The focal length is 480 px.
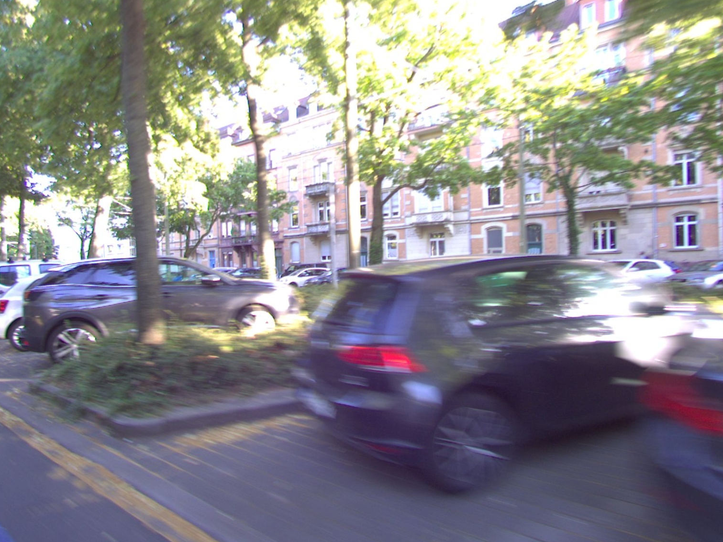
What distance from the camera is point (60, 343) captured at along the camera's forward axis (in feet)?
22.5

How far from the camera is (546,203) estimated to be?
3430 centimetres

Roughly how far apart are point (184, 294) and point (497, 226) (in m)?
32.1

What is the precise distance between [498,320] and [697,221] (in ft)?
130

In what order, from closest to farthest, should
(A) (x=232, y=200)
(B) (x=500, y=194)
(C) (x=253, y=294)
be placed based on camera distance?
(C) (x=253, y=294), (B) (x=500, y=194), (A) (x=232, y=200)

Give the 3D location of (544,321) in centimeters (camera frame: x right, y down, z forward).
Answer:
(121, 33, 319)

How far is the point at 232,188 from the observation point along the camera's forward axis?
3954cm

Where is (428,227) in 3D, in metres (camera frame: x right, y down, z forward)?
(5.55, -3.50, 40.07)

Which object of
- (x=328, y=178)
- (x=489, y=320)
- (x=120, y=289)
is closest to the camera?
(x=489, y=320)

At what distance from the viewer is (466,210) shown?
124 feet

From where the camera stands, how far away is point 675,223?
29.9 m

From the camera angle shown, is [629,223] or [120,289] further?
[629,223]

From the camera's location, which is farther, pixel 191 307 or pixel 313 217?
pixel 313 217

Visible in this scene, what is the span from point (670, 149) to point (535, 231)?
1122 cm

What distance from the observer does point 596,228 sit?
3248 cm

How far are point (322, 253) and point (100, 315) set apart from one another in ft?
134

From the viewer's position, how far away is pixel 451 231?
126 ft

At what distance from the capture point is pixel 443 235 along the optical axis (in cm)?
4003

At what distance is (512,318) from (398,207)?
39.2m

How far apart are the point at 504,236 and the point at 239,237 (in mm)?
30367

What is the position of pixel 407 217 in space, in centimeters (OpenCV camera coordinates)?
(397, -444, 4118)

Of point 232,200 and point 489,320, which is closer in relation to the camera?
point 489,320

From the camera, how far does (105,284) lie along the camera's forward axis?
712cm
